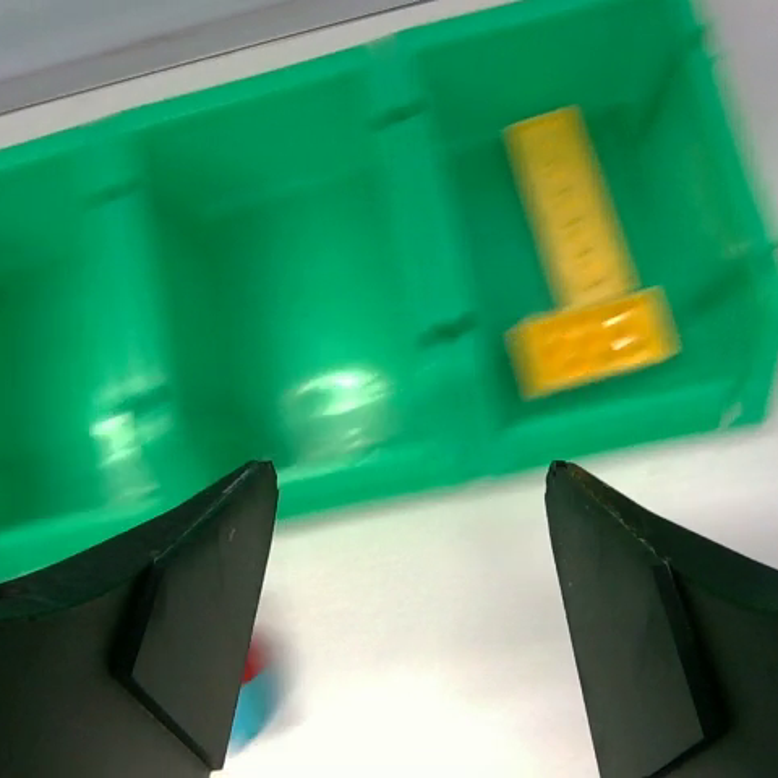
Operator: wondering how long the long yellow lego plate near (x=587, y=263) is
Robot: 3.7 inches or so.
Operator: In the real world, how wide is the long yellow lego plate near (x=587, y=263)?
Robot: About 1.5 inches across.
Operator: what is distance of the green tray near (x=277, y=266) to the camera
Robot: Approximately 12.7 inches.
